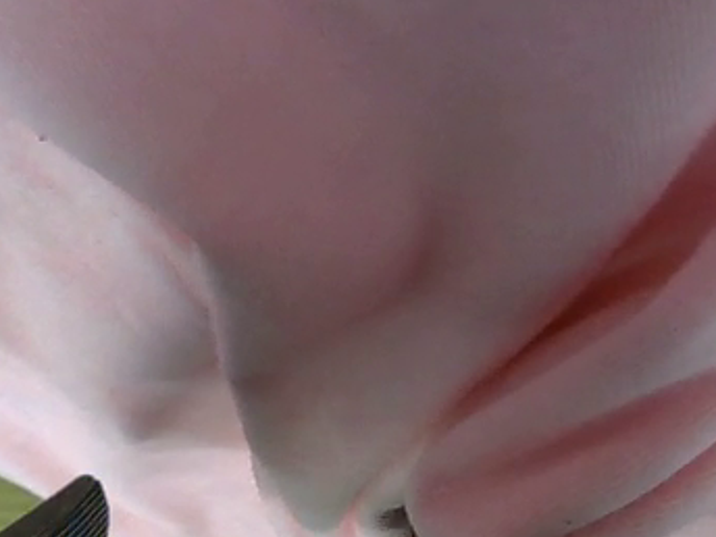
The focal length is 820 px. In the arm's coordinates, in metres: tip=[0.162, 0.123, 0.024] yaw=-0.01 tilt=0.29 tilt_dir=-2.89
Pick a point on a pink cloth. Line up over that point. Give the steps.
Pink cloth: pixel (302, 213)
Spot straight below the gripper: (267, 451)
Offset right in the image ≈ 0.006 m
Offset up in the image ≈ 0.063 m
Image right, in the arm's axes = (cos(yaw), sin(yaw)) = (cos(-0.01), sin(-0.01)) = (1.000, -0.010)
Image up, in the arm's axes = (-sin(yaw), cos(yaw)) = (0.010, 1.000)
Move = offset right × image right + offset up × image up = 0.006 × (1.000, -0.010) + 0.063 × (0.010, 1.000) = (0.007, 0.063) m
Goal = tip + move = (0.162, 0.123) + (0.007, 0.063) = (0.169, 0.186) m
Distance to move = √(0.007² + 0.063²) = 0.063 m
Lined up before moving (within 0.02 m)? 0.063 ≥ 0.02, so no
